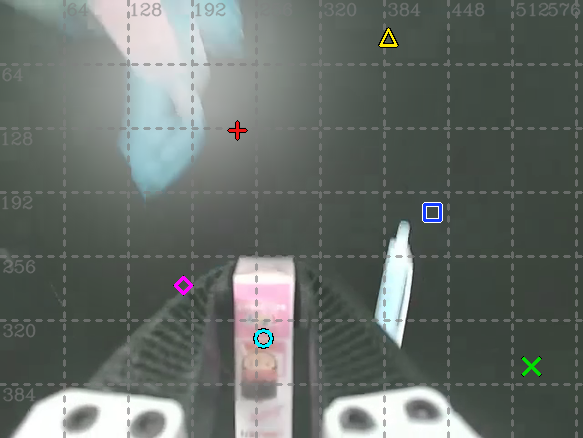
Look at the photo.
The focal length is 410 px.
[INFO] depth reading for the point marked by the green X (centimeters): 19.1
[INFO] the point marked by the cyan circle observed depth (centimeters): 12.3
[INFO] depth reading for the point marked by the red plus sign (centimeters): 21.7
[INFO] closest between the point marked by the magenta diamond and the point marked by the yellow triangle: point marked by the magenta diamond
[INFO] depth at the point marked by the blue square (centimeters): 20.8
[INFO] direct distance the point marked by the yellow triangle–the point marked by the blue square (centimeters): 10.3
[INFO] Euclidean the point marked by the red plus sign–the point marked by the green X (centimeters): 18.4
